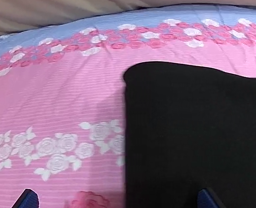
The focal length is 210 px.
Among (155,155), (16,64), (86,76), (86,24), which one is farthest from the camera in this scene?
(86,24)

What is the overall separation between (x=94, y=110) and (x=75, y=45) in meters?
0.228

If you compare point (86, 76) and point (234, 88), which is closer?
point (234, 88)

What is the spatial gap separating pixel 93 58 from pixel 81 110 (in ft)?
0.457

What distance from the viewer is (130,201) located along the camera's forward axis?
0.425ft

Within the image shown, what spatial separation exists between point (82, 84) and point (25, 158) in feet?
0.479

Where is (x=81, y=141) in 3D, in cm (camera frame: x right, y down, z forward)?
(-5.3, 4.3, 23.2)

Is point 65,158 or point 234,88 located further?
point 65,158

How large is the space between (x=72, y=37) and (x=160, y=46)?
0.715 ft

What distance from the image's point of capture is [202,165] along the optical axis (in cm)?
13.8

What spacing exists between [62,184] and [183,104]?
14.3 cm

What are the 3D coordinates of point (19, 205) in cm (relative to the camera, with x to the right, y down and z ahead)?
(-5.6, 5.0, 8.6)

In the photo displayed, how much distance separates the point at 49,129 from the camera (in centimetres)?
25.3

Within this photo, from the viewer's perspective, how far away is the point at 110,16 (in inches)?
20.82

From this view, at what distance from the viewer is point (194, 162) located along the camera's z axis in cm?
14.1

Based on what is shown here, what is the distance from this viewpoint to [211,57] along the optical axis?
1.113ft

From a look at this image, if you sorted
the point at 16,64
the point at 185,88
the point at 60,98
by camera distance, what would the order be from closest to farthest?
1. the point at 185,88
2. the point at 60,98
3. the point at 16,64

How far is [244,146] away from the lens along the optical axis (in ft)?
0.480

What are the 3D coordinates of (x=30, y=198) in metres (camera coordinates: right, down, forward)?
(-0.054, 0.051, 0.097)

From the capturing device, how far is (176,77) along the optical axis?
20.6cm

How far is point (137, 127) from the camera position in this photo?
0.172 meters

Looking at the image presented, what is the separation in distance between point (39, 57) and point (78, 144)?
27.8cm

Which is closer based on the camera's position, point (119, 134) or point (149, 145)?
point (149, 145)
